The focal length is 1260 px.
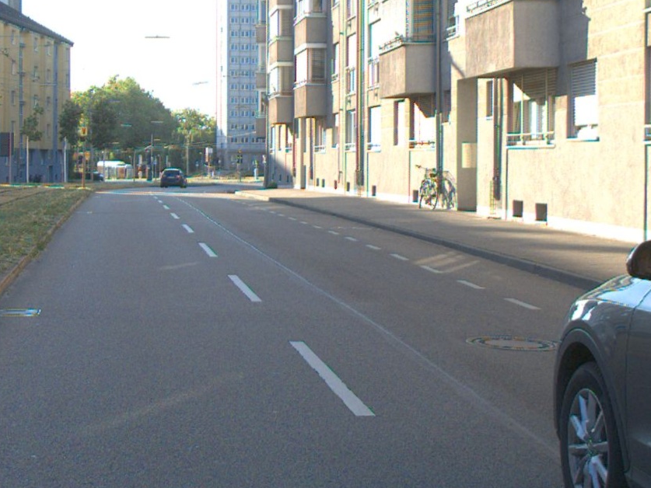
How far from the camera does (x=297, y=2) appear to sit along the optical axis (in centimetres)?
5568

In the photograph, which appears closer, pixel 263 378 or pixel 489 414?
pixel 489 414

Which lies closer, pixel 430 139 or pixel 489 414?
pixel 489 414

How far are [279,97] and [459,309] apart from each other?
50671 mm

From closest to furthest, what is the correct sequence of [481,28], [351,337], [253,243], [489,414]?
1. [489,414]
2. [351,337]
3. [253,243]
4. [481,28]

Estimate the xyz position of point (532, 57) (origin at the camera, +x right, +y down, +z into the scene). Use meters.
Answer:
(3.97, -3.46, 24.74)

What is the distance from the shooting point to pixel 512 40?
24.8 metres

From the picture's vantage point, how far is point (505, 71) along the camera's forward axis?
1096 inches

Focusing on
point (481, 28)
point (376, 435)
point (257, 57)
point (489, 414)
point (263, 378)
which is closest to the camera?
point (376, 435)

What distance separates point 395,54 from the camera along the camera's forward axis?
35.4 metres

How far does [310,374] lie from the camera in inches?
354

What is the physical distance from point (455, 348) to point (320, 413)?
283cm

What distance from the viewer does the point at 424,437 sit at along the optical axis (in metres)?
7.10

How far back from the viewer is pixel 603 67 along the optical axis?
885 inches

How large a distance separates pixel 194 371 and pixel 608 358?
13.9ft

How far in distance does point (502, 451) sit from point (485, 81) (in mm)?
23538

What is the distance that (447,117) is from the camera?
3362 centimetres

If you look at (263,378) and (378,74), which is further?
(378,74)

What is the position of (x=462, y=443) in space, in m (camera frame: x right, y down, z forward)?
(0.72, 1.02, 6.98)

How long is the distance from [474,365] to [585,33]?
15096 millimetres

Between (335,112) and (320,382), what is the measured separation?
43.0 m

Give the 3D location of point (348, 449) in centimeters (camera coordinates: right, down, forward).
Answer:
(11, 102, 671)

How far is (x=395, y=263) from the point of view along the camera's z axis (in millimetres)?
18609
